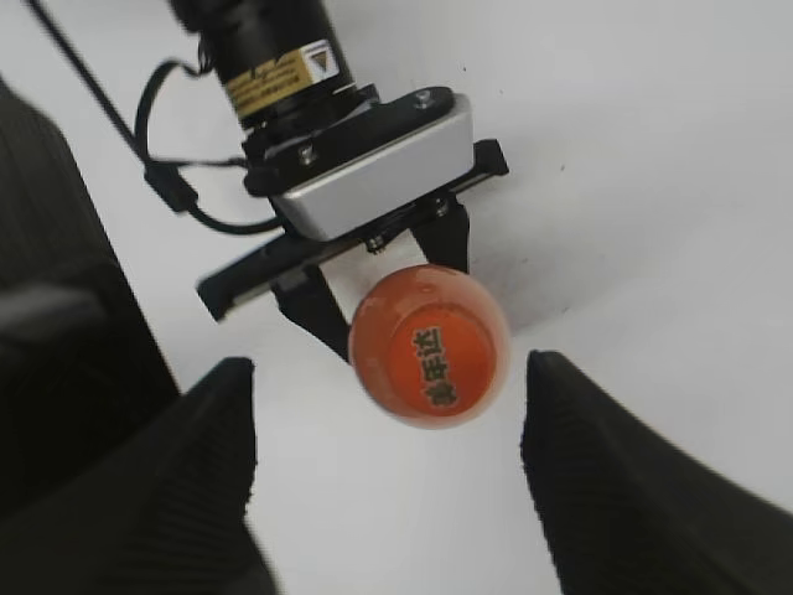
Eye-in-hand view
[request] If I'm the end effector, what's the offset to the label at [274, 81] from my fingertips?
A. 0.05m left, then 0.04m down, then 0.16m forward
B. 0.05m right, then 0.04m down, then 0.16m forward
C. 0.05m right, then 0.04m up, then 0.16m forward
D. 0.05m left, then 0.04m up, then 0.16m forward
[reply] D. 0.05m left, then 0.04m up, then 0.16m forward
[request] Do you need to move left to be aligned with the orange cap at [430, 335]?
A. No
B. Yes
[reply] A. No
[request] The orange cap at [430, 335] — how far ahead of the fingertips along the approach axis?
A. 0.04m
B. 0.03m
[reply] A. 0.04m
